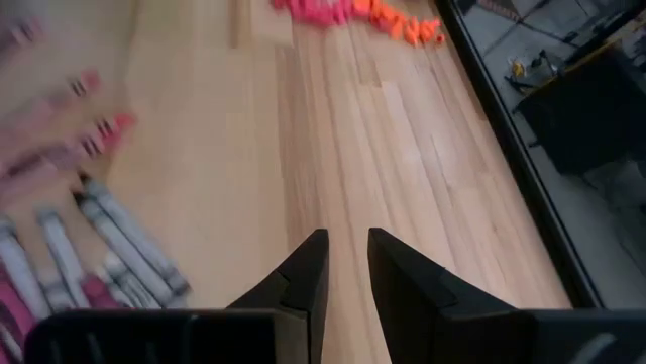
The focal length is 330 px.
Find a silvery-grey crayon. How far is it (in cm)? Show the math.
Position in the image: (97, 191)
Edge pixels: (82, 173), (186, 291)
Span in the image = √((186 - 82)² + (291 - 173)²) = 157 px
Actual span ≈ 9.3 cm
Distance from the camera = focal length · actual span / span in the image = 330 · 9.3 / 157 = 19.5 cm
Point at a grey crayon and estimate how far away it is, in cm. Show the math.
Position in the image: (119, 244)
Edge pixels: (76, 193), (169, 301)
Span in the image = √((169 - 76)² + (301 - 193)²) = 143 px
Actual span ≈ 8.0 cm
Distance from the camera = focal length · actual span / span in the image = 330 · 8.0 / 143 = 18.5 cm
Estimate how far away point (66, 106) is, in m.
0.203
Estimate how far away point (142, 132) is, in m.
0.216
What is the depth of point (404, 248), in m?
0.088
